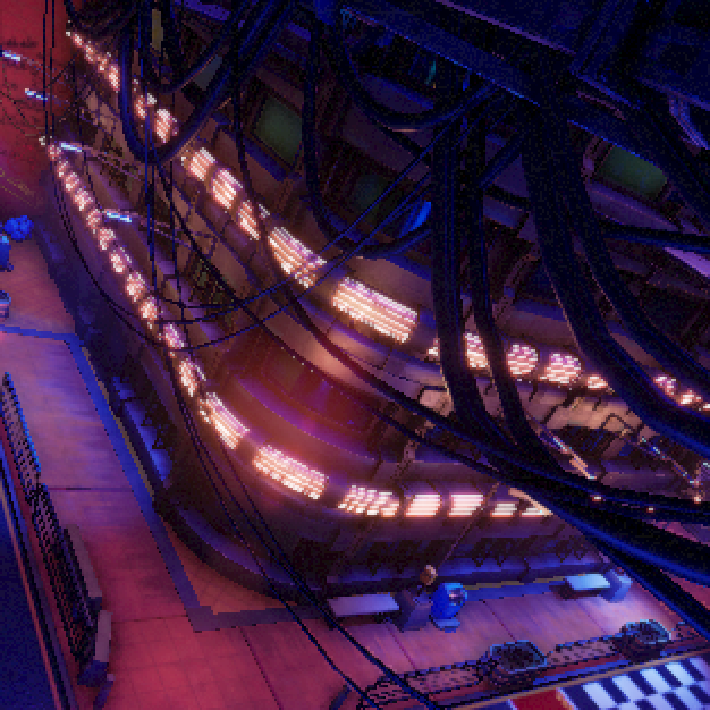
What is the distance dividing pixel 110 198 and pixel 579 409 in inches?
711

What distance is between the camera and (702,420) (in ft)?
13.0

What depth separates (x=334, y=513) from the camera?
19.3m

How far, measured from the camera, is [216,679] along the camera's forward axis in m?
16.6

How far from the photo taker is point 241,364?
762 inches

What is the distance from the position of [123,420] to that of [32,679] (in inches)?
426

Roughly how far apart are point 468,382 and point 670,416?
130 centimetres

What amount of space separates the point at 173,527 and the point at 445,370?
1750cm

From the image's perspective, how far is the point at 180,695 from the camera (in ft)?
51.5

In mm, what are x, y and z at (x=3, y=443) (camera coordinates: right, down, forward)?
(-10482, 2676, 20558)

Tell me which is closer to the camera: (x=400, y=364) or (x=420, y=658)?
(x=400, y=364)

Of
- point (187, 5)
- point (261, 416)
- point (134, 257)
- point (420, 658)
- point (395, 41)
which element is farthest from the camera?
point (134, 257)

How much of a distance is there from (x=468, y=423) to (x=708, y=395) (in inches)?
60.8

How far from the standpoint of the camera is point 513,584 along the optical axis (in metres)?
26.8

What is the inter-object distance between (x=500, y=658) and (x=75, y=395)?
16.2 meters

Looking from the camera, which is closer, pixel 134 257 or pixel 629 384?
pixel 629 384

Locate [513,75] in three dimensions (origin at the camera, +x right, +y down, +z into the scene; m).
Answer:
(0.95, -1.67, 4.89)

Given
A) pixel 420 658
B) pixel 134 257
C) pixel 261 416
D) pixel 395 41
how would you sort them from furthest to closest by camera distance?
pixel 134 257
pixel 420 658
pixel 261 416
pixel 395 41

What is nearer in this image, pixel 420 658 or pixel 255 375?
pixel 255 375

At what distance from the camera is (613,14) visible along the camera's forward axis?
10.2ft

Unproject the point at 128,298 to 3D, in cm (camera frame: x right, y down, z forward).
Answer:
(-813, -187, 2565)

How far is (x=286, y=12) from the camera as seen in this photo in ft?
25.2

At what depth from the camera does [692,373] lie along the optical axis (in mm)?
3676
